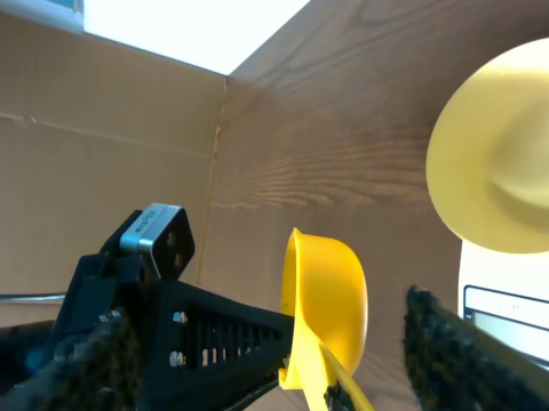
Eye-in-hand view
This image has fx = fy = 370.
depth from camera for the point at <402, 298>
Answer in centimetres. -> 36.5 centimetres.
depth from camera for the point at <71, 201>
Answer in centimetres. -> 79.0 centimetres.
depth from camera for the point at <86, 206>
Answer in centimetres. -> 80.4 centimetres.
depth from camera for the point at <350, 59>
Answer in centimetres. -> 49.6 centimetres.
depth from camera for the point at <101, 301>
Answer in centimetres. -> 14.6 centimetres.
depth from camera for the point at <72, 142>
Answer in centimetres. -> 79.2 centimetres.
